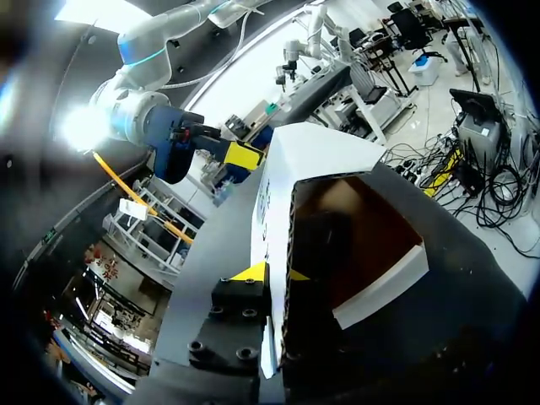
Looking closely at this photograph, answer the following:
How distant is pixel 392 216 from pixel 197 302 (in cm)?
37.6

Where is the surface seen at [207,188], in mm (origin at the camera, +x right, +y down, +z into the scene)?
(-1780, -265, 4721)

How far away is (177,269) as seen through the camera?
8.446ft

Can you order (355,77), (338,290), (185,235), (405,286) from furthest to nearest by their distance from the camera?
1. (355,77)
2. (185,235)
3. (338,290)
4. (405,286)

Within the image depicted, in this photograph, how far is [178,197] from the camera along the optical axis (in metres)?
3.728

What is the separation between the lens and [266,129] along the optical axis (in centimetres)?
421.2

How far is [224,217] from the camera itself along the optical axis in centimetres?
56.8

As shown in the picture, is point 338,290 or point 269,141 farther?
point 269,141

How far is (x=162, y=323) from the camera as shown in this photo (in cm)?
37.5

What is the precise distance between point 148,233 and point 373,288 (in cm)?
343.1

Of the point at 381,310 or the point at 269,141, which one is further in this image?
the point at 269,141

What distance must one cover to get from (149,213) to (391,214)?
1.236m

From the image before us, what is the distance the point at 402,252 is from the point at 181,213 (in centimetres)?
420.0

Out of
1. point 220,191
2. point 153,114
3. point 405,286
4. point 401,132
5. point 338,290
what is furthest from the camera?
point 220,191

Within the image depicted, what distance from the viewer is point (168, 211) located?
10.828 ft

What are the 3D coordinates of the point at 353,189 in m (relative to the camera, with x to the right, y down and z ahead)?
(0.095, -0.010, 0.193)

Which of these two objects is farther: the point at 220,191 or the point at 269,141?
the point at 269,141

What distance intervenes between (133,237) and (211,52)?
4.501 m

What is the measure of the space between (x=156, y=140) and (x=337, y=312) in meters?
0.290

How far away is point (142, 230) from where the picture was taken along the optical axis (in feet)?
8.264

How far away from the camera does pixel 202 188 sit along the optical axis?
4.619 meters

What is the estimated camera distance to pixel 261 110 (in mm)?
4273

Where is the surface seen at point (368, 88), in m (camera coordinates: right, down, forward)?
(0.991, -1.126, 1.372)
